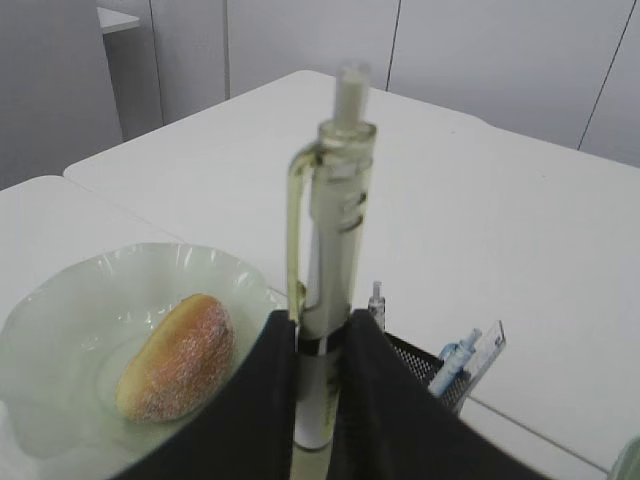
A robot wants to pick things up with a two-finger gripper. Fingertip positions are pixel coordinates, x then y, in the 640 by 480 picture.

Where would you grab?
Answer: [[353, 332], [392, 316]]

